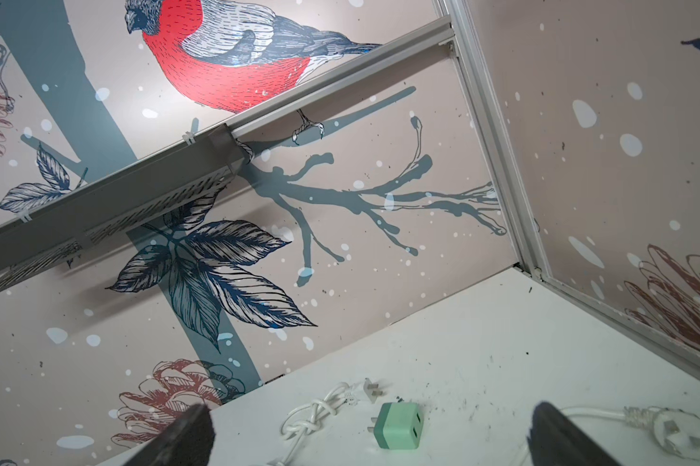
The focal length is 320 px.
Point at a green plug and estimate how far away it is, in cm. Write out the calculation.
Location: (399, 423)
Edge pixels: (374, 425), (422, 425)
Size in the image = 422 - 374 = 48 px
True size ≈ 5.3 cm
Distance from the camera = focal length × true size / size in the image = 320 × 5.3 / 48 = 35.3 cm
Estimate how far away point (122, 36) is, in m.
0.52
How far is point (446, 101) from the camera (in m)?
0.57
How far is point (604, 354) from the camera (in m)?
0.35
